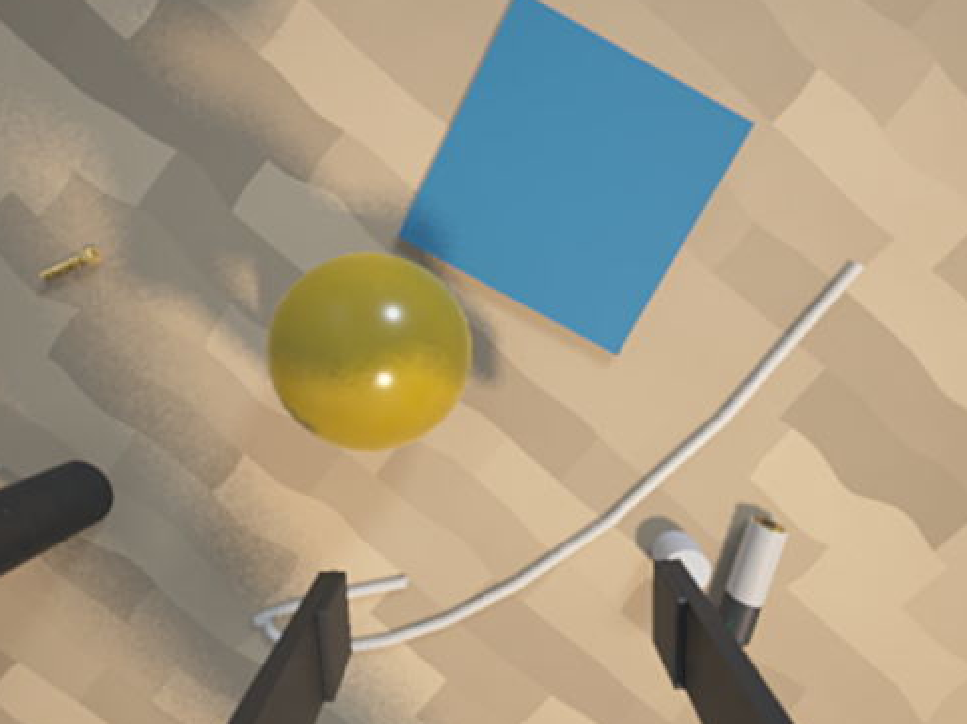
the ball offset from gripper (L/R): Left 1.4in
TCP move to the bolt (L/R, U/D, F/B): Left 6.6in, then up 3.1in, then forward 4.1in
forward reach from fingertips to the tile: 3.7in
